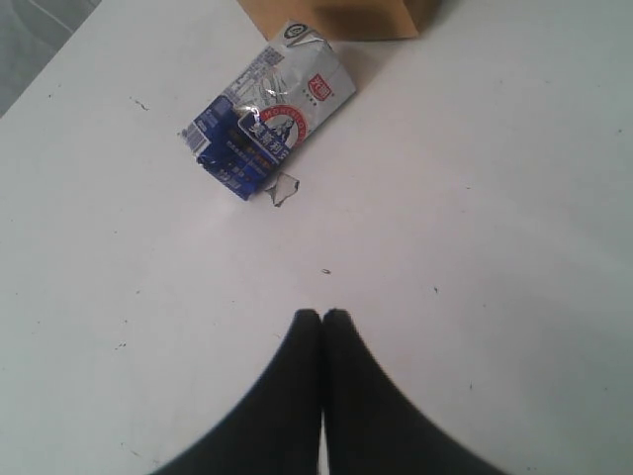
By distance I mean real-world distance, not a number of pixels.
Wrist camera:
Euclidean distance the spot at pixel x=597, y=376 to the spot at pixel x=358, y=364 ... 12 cm
the spot at pixel x=14, y=218 camera distance ... 45 cm
the spot at pixel x=571, y=250 distance from lens ... 19 cm
depth at the spot at pixel x=358, y=364 ... 9 cm
depth at the spot at pixel x=325, y=273 ... 24 cm
spatial distance the spot at pixel x=308, y=392 to the spot at pixel x=398, y=280 ... 14 cm
range to the spot at pixel x=308, y=392 ... 8 cm
closest between the spot at pixel x=597, y=376 and the spot at pixel x=398, y=280 ... the spot at pixel x=597, y=376
